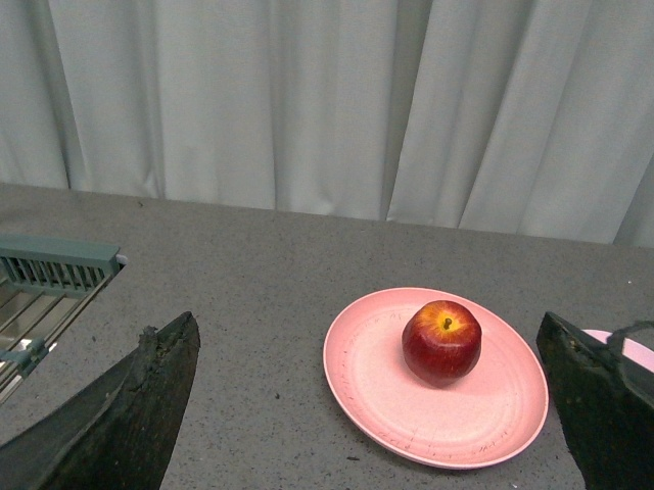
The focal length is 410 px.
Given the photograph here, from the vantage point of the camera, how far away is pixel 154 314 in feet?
1.649

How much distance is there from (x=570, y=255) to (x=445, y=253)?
8.43 inches

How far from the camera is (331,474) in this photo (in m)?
0.347

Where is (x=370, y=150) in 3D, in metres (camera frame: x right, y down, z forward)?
(0.071, -0.163, 0.659)

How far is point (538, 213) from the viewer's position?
2.291 ft

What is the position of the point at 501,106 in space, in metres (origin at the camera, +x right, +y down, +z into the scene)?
(0.253, -0.210, 0.587)

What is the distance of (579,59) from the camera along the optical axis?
22.26 inches

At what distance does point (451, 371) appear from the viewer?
387mm

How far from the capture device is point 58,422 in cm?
6.4

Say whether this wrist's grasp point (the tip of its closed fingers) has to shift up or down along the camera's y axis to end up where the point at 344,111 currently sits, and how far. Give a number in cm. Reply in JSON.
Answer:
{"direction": "up", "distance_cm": 23.5}

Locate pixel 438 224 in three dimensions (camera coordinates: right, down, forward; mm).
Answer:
(200, -48, 725)

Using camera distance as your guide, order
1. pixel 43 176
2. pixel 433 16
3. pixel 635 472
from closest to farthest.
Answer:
pixel 635 472 → pixel 433 16 → pixel 43 176

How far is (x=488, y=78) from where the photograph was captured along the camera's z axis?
0.587 meters

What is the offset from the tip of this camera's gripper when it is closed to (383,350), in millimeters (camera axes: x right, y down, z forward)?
(54, 94, 358)

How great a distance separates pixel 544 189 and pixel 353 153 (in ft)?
1.064

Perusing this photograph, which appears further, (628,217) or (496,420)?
(628,217)

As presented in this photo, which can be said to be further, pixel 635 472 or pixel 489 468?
pixel 489 468

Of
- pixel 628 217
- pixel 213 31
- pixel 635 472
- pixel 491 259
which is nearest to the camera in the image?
pixel 635 472

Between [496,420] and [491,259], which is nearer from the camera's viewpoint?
[496,420]

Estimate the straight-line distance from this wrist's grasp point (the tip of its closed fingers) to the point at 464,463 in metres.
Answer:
0.298

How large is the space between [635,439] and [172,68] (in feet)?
2.302

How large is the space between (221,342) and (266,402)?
100 millimetres

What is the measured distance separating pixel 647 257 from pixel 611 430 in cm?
77.0

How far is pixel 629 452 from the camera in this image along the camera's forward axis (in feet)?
0.238

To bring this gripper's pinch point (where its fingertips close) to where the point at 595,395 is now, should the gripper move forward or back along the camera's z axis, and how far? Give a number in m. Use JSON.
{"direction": "back", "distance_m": 0.022}

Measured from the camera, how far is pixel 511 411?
400mm

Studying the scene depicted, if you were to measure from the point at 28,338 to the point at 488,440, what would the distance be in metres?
0.567
